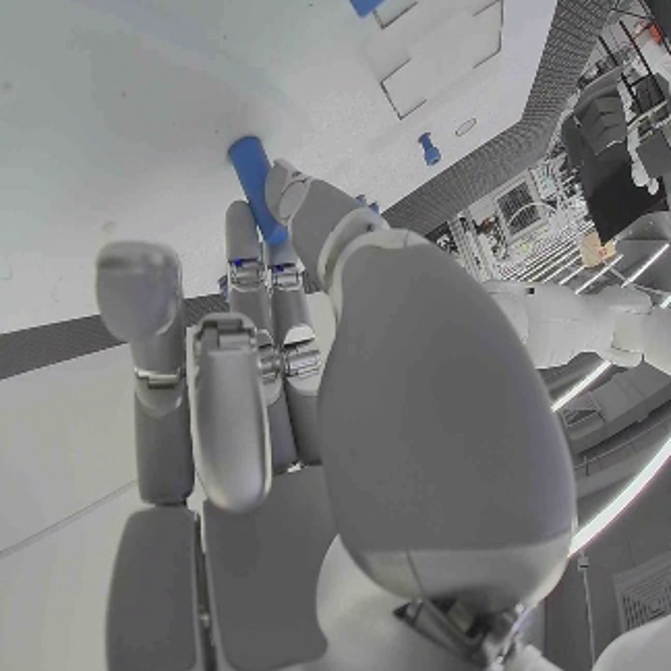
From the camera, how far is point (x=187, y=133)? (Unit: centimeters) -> 9.1
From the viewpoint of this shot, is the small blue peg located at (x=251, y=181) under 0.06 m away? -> No.
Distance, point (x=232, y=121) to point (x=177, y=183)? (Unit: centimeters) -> 4.0
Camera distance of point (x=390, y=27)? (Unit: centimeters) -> 8.4
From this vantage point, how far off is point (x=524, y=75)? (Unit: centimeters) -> 16.0
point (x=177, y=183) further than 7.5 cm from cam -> Yes.
